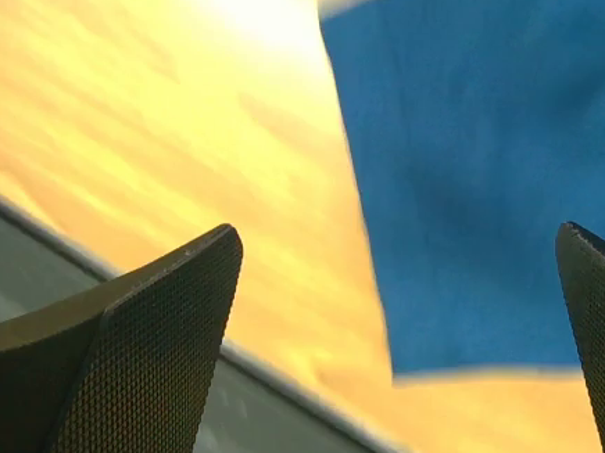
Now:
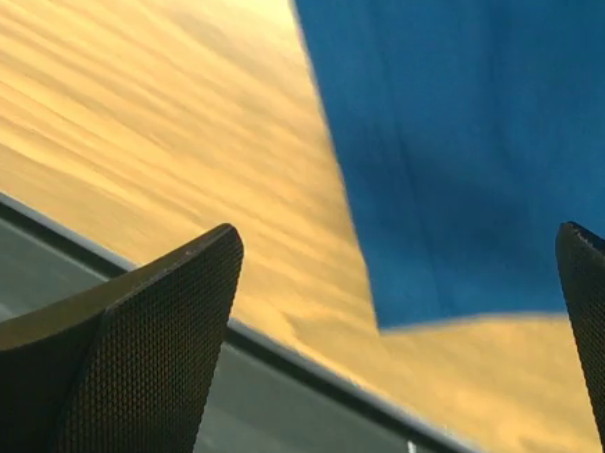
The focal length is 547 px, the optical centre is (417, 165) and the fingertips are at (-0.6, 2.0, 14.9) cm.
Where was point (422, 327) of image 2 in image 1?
[432, 378]
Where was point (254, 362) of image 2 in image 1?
[280, 403]
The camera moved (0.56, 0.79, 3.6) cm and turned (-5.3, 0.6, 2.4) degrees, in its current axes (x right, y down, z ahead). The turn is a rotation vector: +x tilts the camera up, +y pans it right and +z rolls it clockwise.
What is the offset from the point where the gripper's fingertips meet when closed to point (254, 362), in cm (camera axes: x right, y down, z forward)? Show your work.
Same point in image 1: (280, 403)
Lens distortion: small
Without the rotation = (280, 403) rotated by (5.3, -0.6, -2.4) degrees = (288, 351)
Disparity in x = 288 - 254 = 34 px
Pixels from centre = 288 - 417 = -129 px
Depth = (focal length · move right - pixels from centre · move ahead) / disparity = (547 · 0.56 - (-129) · 3.6) / 34 = (306.32 - (-464.4)) / 34 = 770.72 / 34 = 22.7 cm
Right of the camera = (x - centre x) · depth / focal length = (254 - 417) · 22.7 / 547 = -6.8 cm
Down from the camera = (y - centre y) · depth / focal length = (362 - 165) · 22.7 / 547 = 8.2 cm
From the fingertips = (right, down, depth) - fingertips = (-6.8, 8.2, 22.7) - (-0.6, 2.0, 14.9) = (-6.2, 6.2, 7.8) cm
Between the fingers? no
